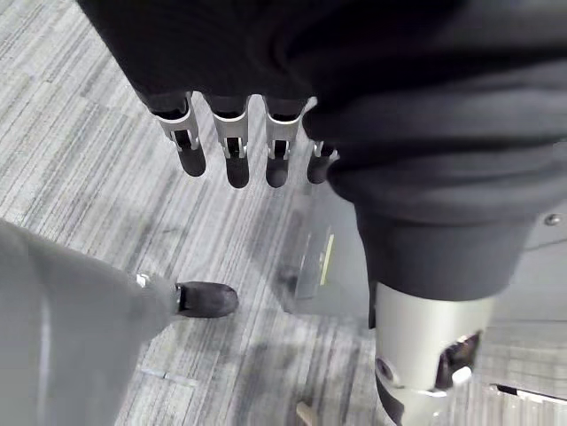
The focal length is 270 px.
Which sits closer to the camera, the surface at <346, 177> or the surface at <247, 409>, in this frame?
surface at <346, 177>
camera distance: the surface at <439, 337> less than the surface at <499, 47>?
no
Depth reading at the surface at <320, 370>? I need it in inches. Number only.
21.4
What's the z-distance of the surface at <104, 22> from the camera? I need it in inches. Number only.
2.4
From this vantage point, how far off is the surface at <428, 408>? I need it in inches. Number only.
3.8
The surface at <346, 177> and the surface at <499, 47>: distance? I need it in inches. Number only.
1.4
